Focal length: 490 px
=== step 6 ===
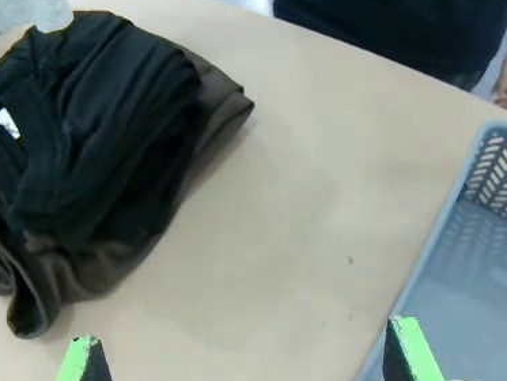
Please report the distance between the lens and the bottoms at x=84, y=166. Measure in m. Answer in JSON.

{"result_m": 0.373}

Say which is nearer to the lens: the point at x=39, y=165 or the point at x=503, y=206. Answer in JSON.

{"result": "point at x=39, y=165"}

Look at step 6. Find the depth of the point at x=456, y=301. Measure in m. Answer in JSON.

{"result_m": 0.434}

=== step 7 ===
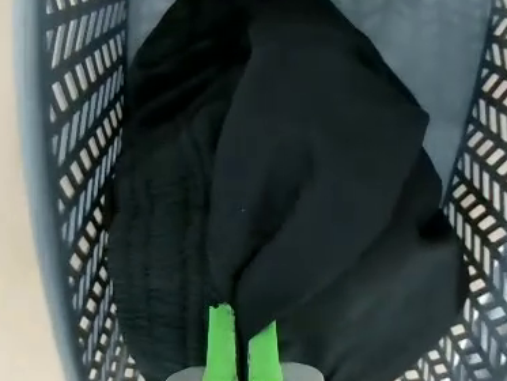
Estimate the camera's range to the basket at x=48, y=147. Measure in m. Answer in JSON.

{"result_m": 0.154}

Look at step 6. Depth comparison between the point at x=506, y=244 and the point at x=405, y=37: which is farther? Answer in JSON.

{"result": "point at x=405, y=37"}

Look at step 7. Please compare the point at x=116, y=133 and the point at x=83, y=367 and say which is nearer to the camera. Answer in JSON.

{"result": "point at x=83, y=367"}

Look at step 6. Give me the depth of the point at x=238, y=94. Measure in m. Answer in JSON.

{"result_m": 0.505}

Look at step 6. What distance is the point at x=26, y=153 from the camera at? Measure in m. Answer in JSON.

{"result_m": 0.400}

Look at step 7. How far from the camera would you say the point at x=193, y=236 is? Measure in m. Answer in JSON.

{"result_m": 0.169}

